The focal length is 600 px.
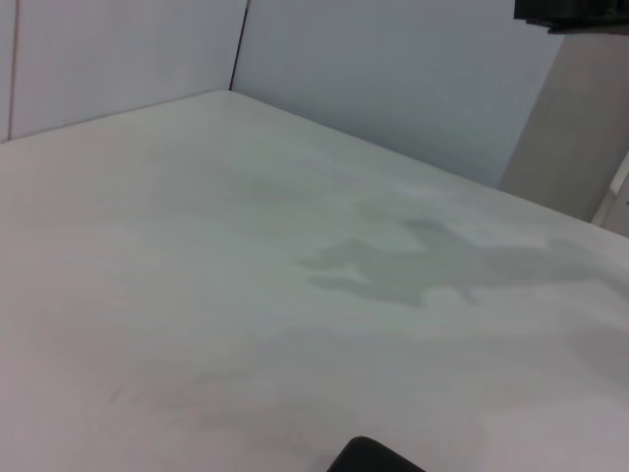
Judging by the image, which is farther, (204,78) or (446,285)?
(204,78)

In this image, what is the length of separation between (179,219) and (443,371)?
23.9 centimetres

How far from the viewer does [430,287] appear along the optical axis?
0.514 metres

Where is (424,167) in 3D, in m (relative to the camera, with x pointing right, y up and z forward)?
(0.153, 0.094, 0.794)

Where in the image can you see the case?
[371,456]

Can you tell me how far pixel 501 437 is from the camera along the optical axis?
376 mm

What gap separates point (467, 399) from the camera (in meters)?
0.395

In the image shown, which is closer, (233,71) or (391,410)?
(391,410)

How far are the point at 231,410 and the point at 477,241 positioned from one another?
38.1 cm

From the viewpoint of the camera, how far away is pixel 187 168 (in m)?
0.587

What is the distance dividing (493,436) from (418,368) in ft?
0.206

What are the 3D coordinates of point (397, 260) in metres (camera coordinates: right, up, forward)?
(0.081, -0.019, 0.542)

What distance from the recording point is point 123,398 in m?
0.314

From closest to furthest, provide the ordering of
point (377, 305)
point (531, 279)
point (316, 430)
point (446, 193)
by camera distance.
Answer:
point (316, 430)
point (377, 305)
point (531, 279)
point (446, 193)

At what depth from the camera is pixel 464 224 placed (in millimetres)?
659

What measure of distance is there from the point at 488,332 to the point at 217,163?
317mm

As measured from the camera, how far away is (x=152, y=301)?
1.274 ft

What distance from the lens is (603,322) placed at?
1.803 feet
